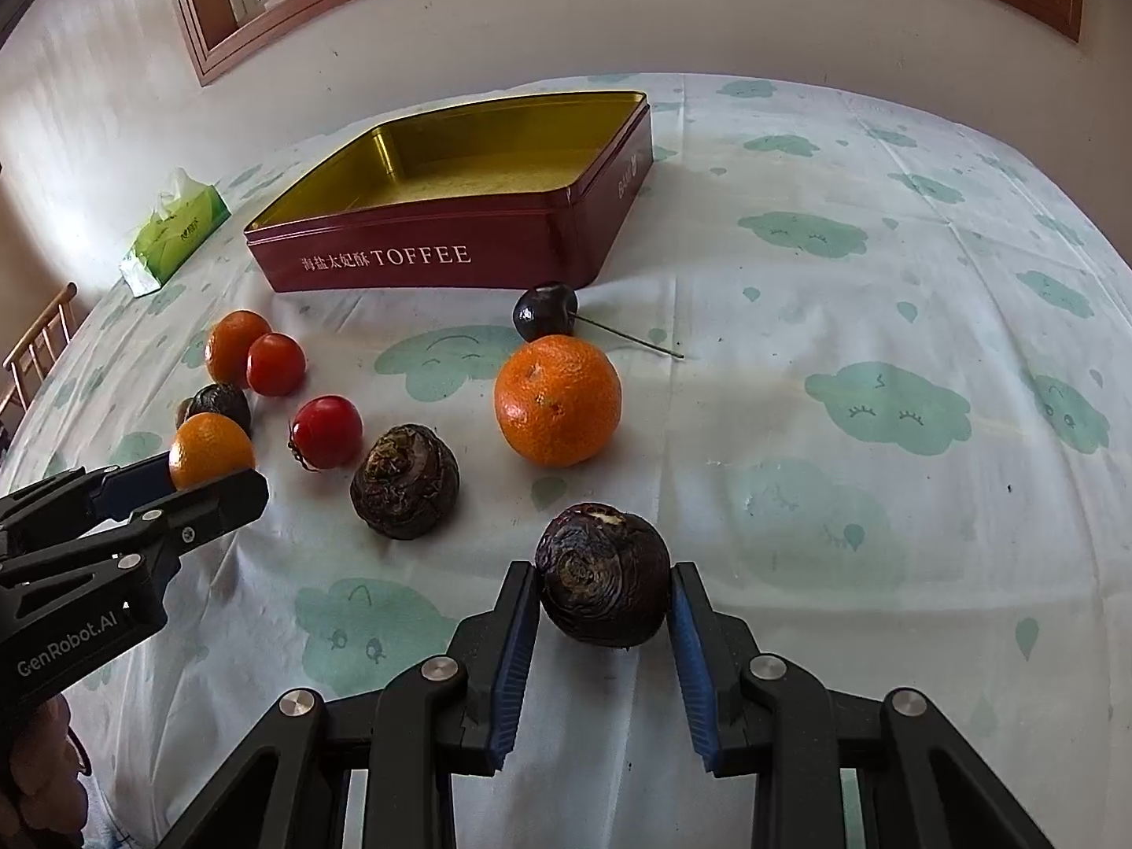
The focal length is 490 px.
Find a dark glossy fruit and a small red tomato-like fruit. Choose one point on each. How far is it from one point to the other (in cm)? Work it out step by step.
Dark glossy fruit: at (602, 559), depth ≈ 10.7 cm
Small red tomato-like fruit: at (326, 432), depth ≈ 15.8 cm
Offset across the image ≈ 10.6 cm
Depth offset = 15.8 - 10.7 = 5.1 cm
Distance = √(offset across the image² + depth offset²) = √(10.6² + 5.1²) = 11.8 cm
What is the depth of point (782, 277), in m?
0.207
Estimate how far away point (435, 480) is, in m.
0.145
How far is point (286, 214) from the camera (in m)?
0.257
